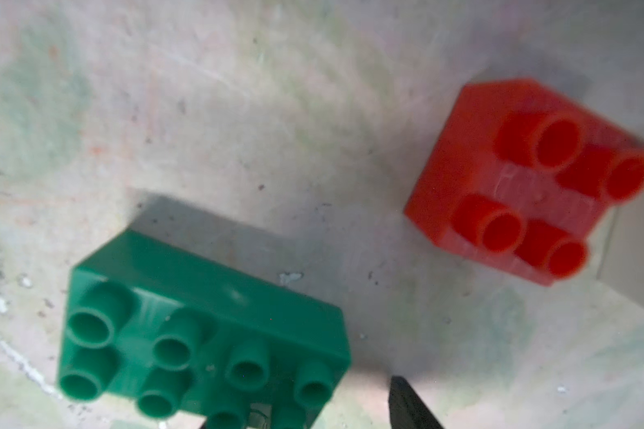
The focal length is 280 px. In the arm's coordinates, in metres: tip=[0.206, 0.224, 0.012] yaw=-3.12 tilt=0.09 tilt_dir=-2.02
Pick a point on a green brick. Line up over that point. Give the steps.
Green brick: at (225, 328)
Spot straight below the gripper: (313, 384)
Gap right in the image ≈ -0.019 m
Gap up in the image ≈ 0.042 m
Image right, in the arm's axes = (cos(yaw), sin(yaw)) = (cos(-3.12), sin(-3.12)) = (-1.000, -0.022)
Image up, in the arm's axes = (-sin(yaw), cos(yaw)) = (0.022, -1.000)
Move = gap right × image right + gap up × image up = -0.019 × (-1.000, -0.022) + 0.042 × (0.022, -1.000) = (0.020, -0.042) m
Target = tip + move = (0.206, 0.224) + (0.020, -0.042) = (0.226, 0.182) m
Distance to move = √(0.020² + (-0.042)²) = 0.047 m
Already lined up (within 0.02 m)? 0.047 ≥ 0.02, so no
